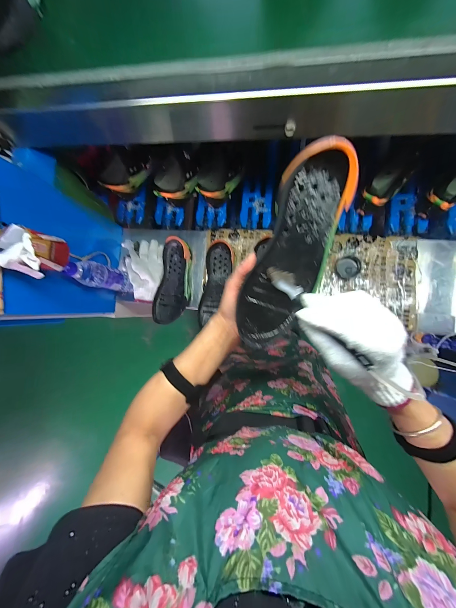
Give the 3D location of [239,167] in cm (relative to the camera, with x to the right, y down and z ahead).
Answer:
(3.1, -37.6, 63.5)

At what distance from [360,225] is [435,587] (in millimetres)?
685

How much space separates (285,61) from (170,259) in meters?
0.492

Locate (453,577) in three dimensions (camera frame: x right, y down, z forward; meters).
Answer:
(0.161, 0.194, 0.164)

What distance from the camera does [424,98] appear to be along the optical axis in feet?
2.088

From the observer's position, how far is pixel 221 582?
0.148 meters

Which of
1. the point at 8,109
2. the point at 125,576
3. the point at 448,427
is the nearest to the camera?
the point at 125,576

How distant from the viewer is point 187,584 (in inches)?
5.89

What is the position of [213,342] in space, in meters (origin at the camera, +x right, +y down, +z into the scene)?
(-0.022, 0.060, 0.359)

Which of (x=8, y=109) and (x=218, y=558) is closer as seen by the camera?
(x=218, y=558)

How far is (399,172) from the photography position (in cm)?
54.0

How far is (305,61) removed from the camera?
294 millimetres

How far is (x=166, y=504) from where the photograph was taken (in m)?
0.189

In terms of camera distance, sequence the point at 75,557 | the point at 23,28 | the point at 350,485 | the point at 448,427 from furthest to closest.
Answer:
1. the point at 23,28
2. the point at 448,427
3. the point at 350,485
4. the point at 75,557

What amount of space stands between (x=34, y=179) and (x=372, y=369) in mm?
684

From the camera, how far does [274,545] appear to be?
6.47 inches

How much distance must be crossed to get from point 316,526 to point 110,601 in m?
0.140

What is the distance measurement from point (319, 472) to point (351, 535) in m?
0.046

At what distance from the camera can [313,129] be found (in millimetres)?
640

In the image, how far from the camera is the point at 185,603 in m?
0.143

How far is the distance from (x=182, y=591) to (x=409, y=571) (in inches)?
6.05

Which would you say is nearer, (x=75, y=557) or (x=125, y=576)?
(x=125, y=576)

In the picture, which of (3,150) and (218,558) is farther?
(3,150)
